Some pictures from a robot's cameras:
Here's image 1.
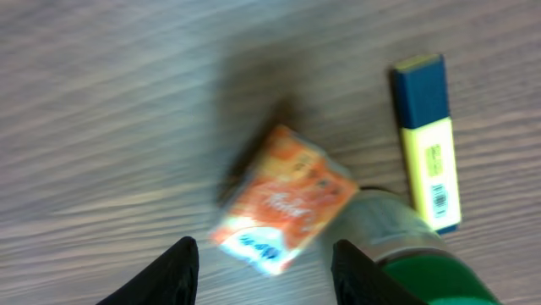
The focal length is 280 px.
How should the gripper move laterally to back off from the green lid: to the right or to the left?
Left.
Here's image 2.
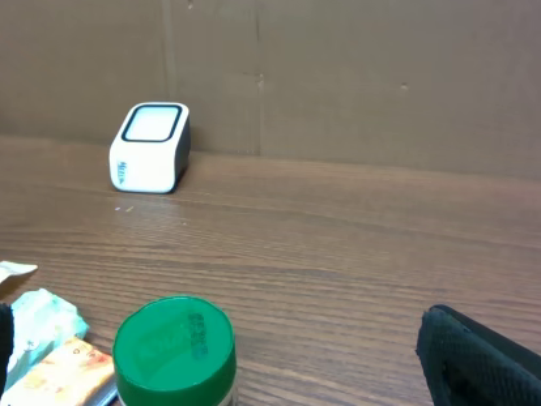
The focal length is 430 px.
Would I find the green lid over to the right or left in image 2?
Left.
